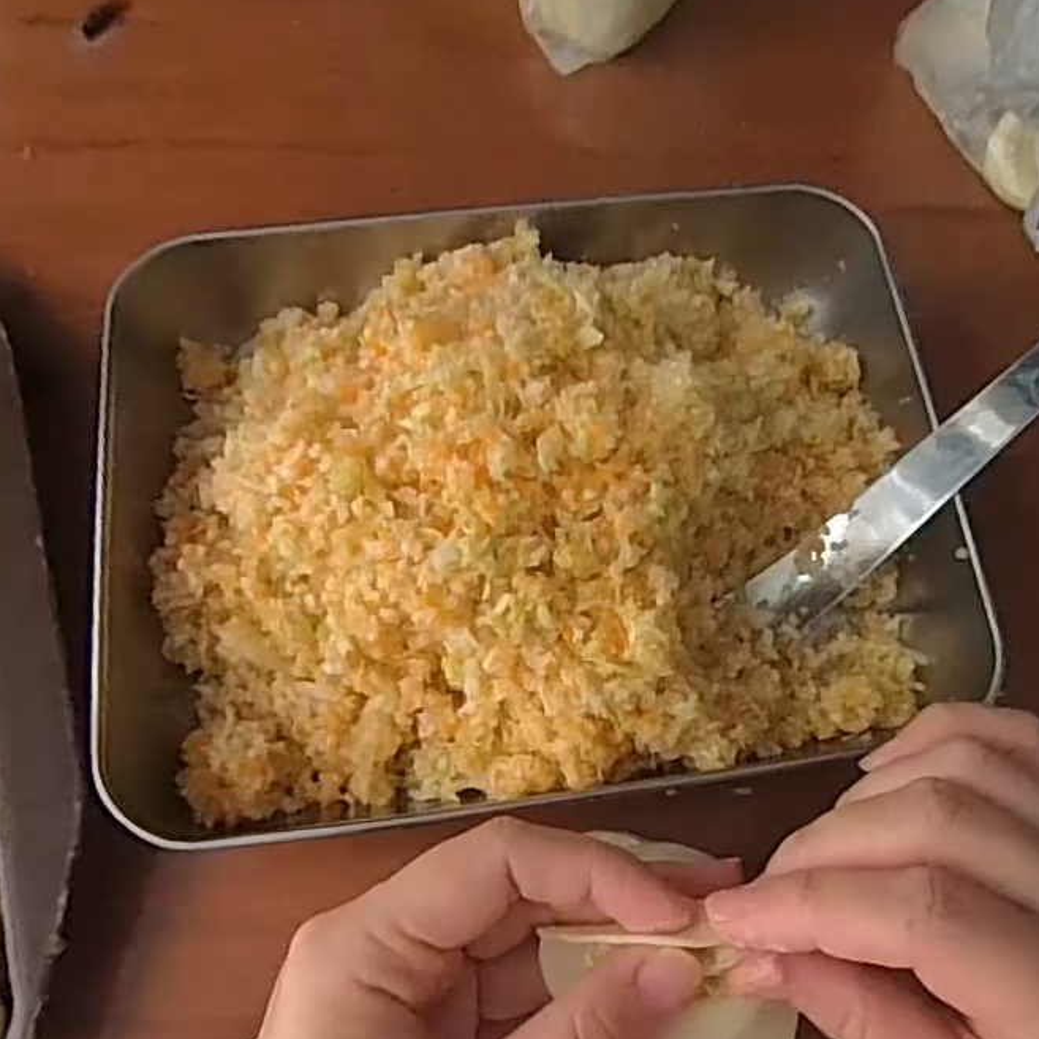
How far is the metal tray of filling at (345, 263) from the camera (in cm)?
28.6
